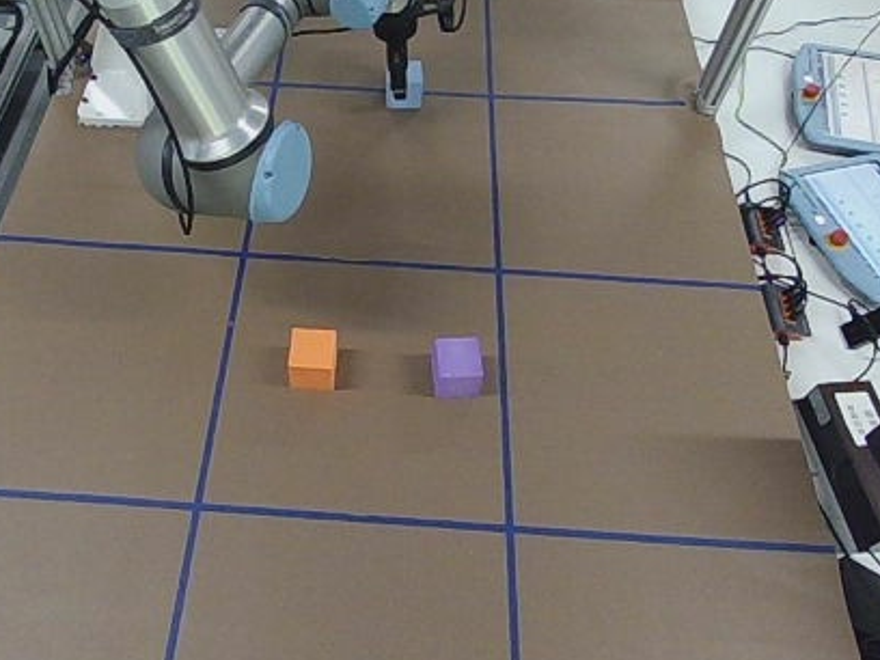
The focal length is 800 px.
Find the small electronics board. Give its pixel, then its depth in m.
(781, 281), 1.298 m
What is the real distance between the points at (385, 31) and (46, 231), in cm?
63.4
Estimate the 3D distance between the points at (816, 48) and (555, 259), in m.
0.888
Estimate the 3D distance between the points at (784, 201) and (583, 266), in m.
0.435
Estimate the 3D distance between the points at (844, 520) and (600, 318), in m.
0.426
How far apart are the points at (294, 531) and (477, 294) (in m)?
0.447
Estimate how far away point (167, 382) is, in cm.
111.8
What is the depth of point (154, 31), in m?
0.741
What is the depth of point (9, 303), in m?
1.194
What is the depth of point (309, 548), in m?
0.986
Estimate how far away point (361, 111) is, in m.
1.444
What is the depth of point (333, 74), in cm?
149.9
